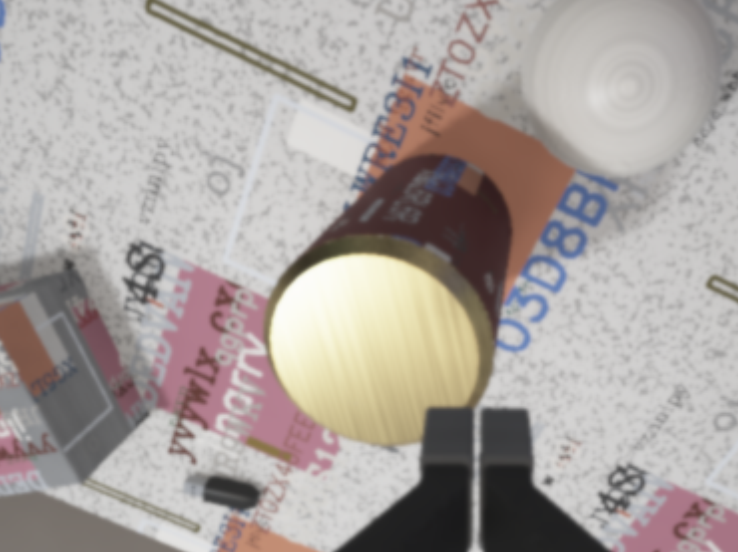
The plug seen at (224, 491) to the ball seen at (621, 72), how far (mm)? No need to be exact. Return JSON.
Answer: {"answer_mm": 286}
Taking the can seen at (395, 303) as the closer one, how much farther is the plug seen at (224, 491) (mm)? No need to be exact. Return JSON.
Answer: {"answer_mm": 185}
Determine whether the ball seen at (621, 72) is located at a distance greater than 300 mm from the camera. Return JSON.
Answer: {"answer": false}
